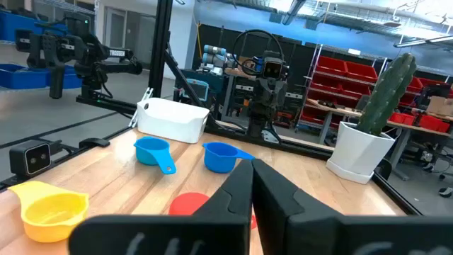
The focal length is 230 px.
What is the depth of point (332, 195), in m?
0.515
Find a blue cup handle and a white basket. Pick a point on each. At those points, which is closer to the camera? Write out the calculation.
Blue cup handle: pixel (163, 156), depth ≈ 45.0 cm
White basket: pixel (172, 120), depth ≈ 62.1 cm
Compare the depths: 45.0 < 62.1
Answer: blue cup handle
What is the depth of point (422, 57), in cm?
440.2
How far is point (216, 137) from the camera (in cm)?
73.4
